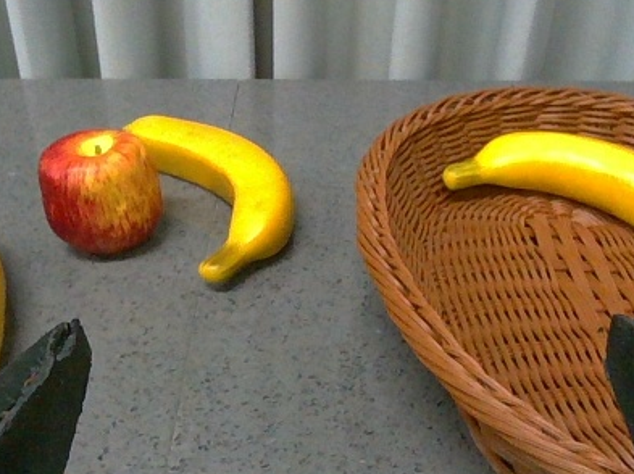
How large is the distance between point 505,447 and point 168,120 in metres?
0.334

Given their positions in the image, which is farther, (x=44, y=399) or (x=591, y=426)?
(x=591, y=426)

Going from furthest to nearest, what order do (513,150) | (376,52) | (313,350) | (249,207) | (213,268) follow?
(376,52)
(513,150)
(249,207)
(213,268)
(313,350)

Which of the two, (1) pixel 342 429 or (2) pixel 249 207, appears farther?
(2) pixel 249 207

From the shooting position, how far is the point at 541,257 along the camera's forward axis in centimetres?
37.0

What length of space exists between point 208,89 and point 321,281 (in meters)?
0.309

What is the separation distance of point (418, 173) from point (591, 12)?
0.398 meters

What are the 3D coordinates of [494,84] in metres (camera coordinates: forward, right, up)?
(0.652, 0.179, 0.155)

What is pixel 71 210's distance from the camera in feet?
1.145

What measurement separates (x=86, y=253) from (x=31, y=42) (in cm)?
34.0

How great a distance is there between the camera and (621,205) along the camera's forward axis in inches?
15.26

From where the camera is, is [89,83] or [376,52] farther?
[376,52]

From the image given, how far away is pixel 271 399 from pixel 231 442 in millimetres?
29

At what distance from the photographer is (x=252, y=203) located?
37.5cm

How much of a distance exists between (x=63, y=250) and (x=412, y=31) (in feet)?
1.361

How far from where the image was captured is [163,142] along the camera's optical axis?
44.0 centimetres

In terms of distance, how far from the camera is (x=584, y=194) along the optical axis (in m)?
0.400

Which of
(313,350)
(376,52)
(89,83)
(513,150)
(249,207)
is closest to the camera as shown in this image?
(313,350)

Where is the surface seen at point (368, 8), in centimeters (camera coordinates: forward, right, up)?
(63.8, 5.2, 23.1)

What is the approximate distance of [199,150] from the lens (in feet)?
1.395

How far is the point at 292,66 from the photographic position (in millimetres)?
645

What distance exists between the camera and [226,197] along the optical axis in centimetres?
41.6

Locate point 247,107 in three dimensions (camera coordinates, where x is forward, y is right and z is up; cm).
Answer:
(57.3, -6.3, 11.8)
